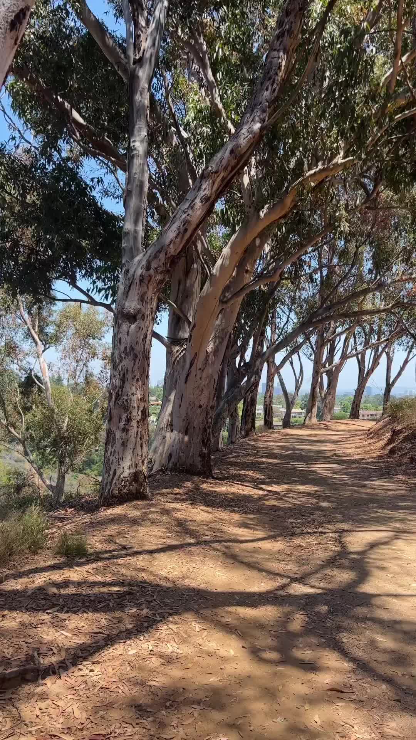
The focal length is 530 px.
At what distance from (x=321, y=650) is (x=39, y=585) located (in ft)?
5.55

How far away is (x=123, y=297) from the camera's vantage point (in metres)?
5.43

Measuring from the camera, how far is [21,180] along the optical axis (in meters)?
8.98

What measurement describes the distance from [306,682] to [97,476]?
56.3 ft

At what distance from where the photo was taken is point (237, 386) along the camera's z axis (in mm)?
11211

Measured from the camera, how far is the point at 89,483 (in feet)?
40.9

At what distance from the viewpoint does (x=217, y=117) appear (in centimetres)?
759

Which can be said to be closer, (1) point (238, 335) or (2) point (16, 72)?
(2) point (16, 72)

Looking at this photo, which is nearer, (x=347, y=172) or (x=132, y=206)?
(x=132, y=206)

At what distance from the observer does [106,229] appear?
902cm

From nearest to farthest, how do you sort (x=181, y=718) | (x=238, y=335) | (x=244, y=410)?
(x=181, y=718)
(x=238, y=335)
(x=244, y=410)

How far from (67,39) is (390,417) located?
11424 millimetres

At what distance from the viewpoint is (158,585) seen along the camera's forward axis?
3.39 meters

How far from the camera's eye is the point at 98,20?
6.34m

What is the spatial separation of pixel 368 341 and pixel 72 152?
16.4 m

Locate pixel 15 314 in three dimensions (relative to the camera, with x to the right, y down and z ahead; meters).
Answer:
(-7.00, -2.02, 19.17)

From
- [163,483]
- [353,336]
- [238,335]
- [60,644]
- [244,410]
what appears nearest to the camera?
[60,644]

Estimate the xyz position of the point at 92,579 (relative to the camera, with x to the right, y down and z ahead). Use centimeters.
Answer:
(-74, 134, 336)

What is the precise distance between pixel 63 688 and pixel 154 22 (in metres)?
6.30

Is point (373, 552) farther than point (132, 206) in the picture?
No

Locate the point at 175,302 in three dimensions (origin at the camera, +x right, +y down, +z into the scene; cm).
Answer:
(-51, -105, 819)

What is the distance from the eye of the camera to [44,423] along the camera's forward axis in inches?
653

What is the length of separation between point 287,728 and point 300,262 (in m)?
10.9
